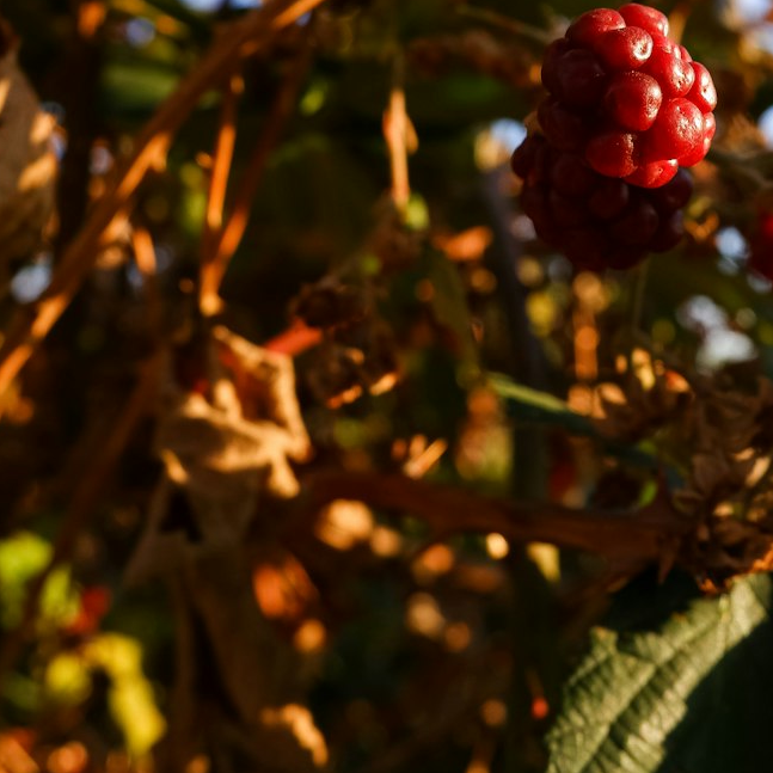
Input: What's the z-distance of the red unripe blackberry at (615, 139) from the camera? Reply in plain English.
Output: The depth of the red unripe blackberry at (615, 139) is 5.6 inches.
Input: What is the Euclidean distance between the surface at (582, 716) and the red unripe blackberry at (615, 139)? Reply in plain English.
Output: Between the surface at (582, 716) and the red unripe blackberry at (615, 139), the distance is 2.0 inches.
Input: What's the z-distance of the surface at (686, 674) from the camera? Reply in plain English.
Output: Along the camera's viewing axis, the surface at (686, 674) is 6.6 inches out.
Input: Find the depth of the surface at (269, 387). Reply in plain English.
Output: From the viewpoint of this photo, the surface at (269, 387) is 7.3 inches away.
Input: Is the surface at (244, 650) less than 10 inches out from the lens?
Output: Yes
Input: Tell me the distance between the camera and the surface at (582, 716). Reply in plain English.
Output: From where the picture was taken, the surface at (582, 716) is about 6.5 inches away.
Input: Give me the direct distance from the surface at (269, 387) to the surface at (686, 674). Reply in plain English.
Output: The straight-line distance between the surface at (269, 387) and the surface at (686, 674) is 1.8 inches.
